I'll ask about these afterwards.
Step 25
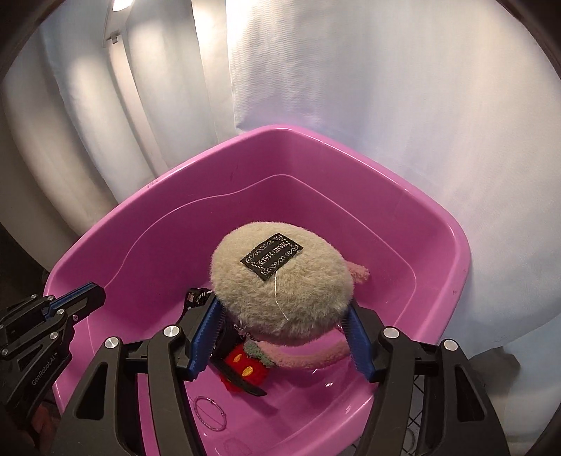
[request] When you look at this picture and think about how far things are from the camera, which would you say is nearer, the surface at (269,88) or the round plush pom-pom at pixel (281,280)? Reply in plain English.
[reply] The round plush pom-pom at pixel (281,280), by the look of it.
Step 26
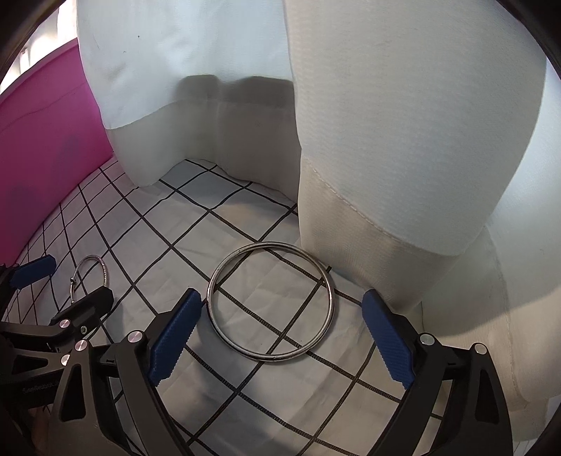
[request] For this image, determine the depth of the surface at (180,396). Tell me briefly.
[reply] 82 millimeters from the camera.
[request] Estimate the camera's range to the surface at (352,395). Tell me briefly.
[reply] 86 millimeters, roughly.
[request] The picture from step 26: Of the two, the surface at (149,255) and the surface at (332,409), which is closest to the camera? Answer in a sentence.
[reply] The surface at (332,409) is nearer.
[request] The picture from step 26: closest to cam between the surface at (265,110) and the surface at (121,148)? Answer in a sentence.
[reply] It's the surface at (265,110).
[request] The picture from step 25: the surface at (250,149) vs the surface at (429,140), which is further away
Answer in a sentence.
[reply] The surface at (250,149) is further.
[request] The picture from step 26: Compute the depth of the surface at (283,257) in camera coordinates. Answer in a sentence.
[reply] The depth is 134 millimeters.
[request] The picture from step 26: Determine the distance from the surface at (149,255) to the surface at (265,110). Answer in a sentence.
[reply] My estimate is 126 millimeters.
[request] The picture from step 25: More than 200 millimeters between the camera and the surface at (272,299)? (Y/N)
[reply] N
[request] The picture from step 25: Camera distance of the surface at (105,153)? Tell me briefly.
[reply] Roughly 264 millimeters.
